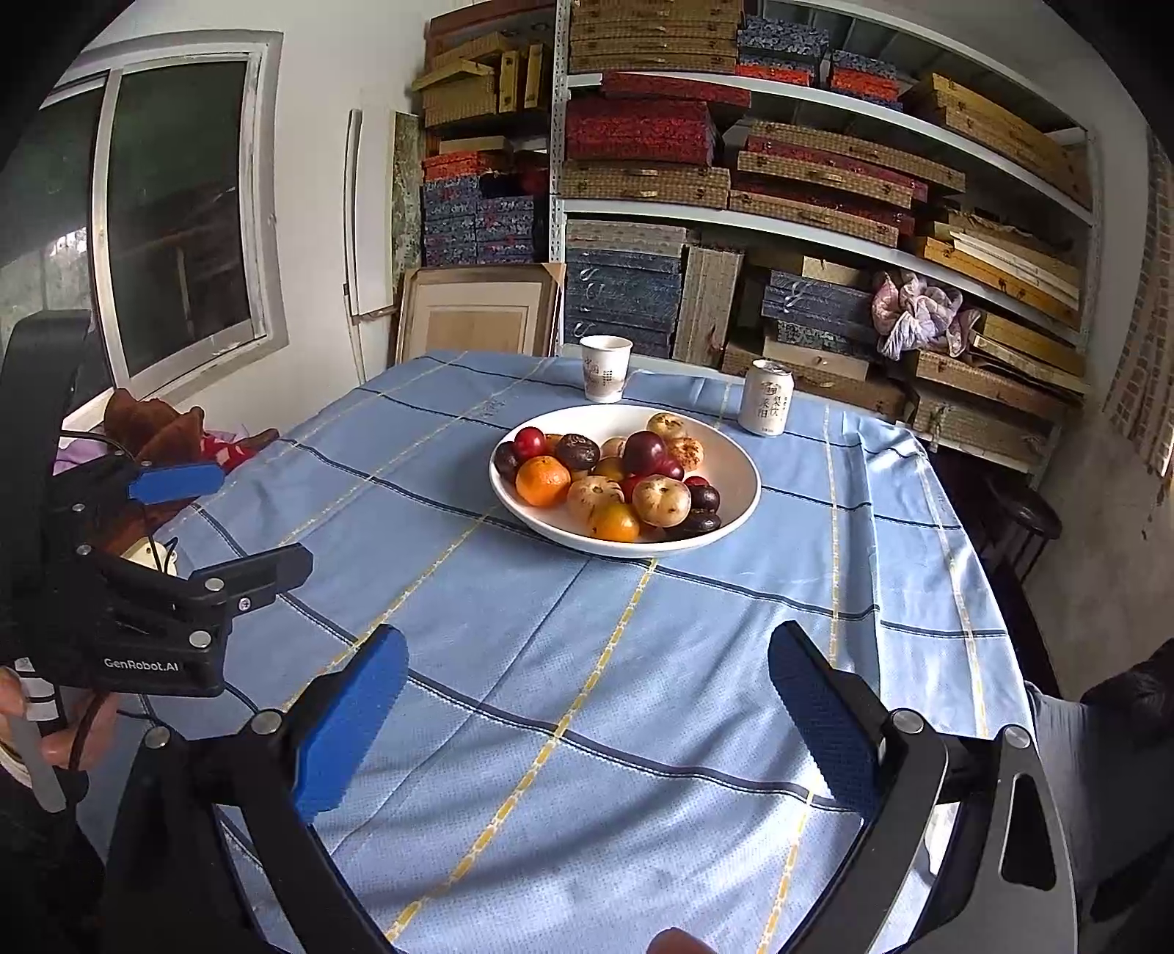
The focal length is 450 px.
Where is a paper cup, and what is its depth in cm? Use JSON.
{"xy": [605, 352], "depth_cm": 58.2}
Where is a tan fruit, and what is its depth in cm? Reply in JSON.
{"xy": [662, 501], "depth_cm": 33.5}
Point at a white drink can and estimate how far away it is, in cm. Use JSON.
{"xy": [768, 389], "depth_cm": 52.6}
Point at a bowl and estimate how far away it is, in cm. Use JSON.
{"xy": [727, 468], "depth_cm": 45.1}
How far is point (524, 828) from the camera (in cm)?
18.7
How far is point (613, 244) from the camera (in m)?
1.306
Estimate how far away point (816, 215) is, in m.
1.003
